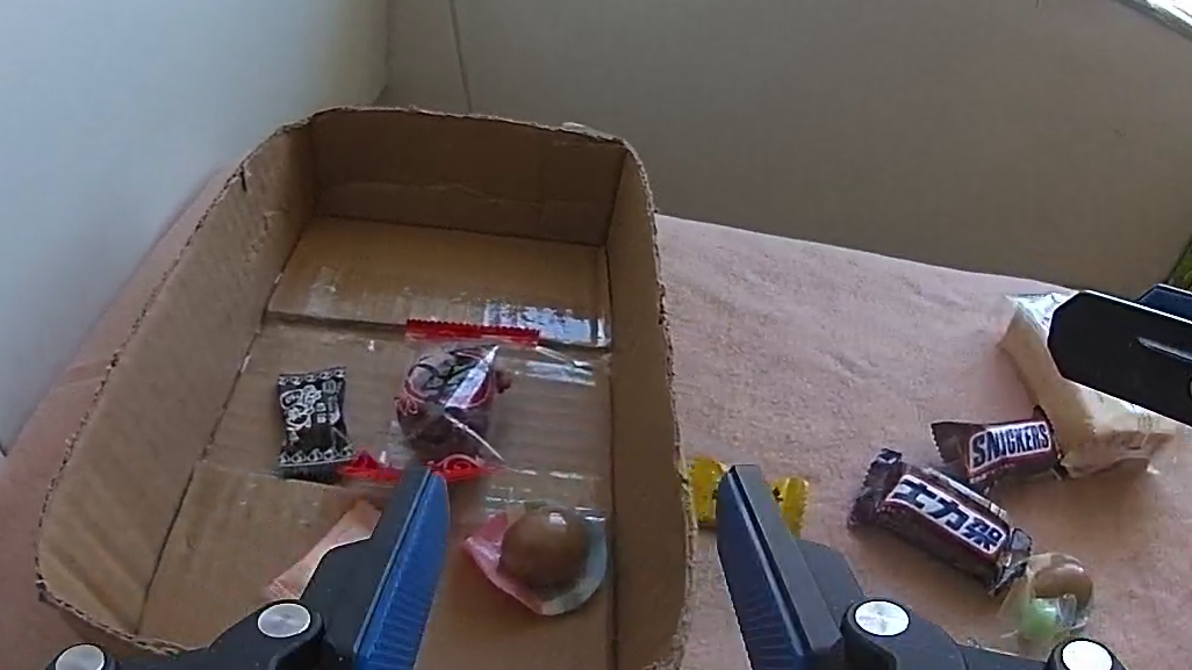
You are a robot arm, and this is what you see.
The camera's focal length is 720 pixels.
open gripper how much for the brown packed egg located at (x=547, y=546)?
about 1.1 inches
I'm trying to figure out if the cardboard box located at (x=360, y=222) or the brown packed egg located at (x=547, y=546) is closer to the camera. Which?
the brown packed egg
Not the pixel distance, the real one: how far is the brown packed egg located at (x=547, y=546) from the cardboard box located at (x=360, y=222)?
about 8.2 inches
